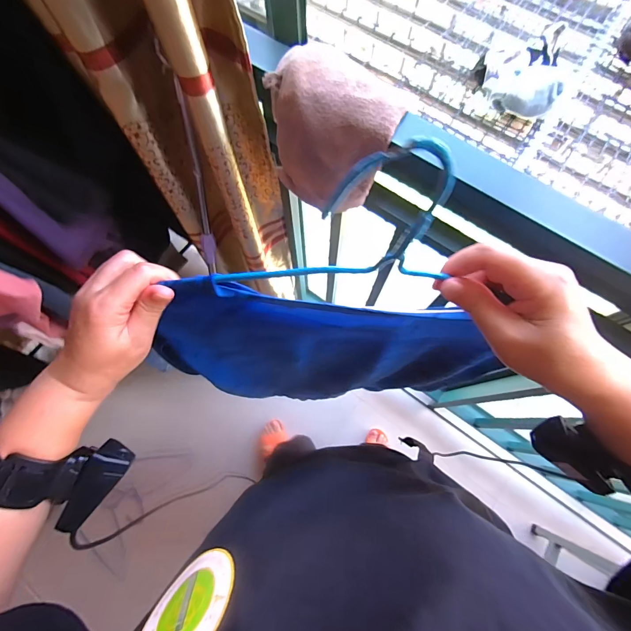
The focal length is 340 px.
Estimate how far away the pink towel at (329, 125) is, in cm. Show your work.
Endpoints: (365, 68), (285, 187)
True size ≈ 19.3 cm
Size in the image = √((365 − 285)² + (187 − 68)²) = 143 px
Depth = focal length × true size ÷ size in the image = 340 × 19.3 ÷ 143 = 45.9 cm
